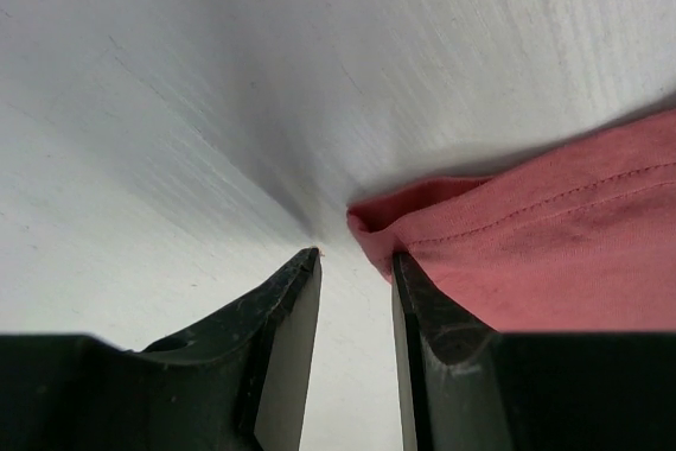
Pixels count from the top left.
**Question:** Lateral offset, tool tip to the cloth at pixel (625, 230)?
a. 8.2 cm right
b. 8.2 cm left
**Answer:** a.

